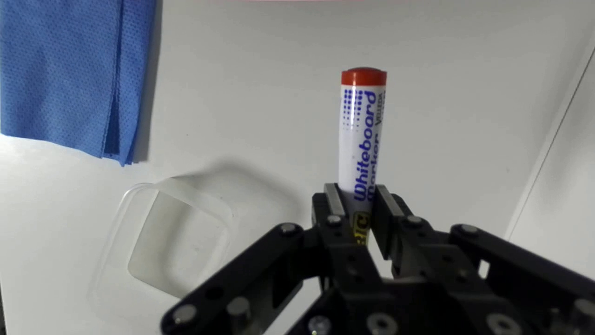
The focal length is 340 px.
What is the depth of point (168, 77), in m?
0.322
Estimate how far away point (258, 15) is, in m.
0.302
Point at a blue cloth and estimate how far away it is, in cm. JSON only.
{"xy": [75, 41], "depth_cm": 30.8}
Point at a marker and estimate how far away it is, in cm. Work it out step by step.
Location: (362, 79)
Endpoints: (339, 154), (378, 156)
Span in pixels = √((378 − 339)² + (156 − 154)²) = 39 px
Real span ≈ 1.7 cm
Distance = focal length × real span ÷ span in pixels = 340 × 1.7 ÷ 39 = 14.8 cm
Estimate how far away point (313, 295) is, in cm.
39.6
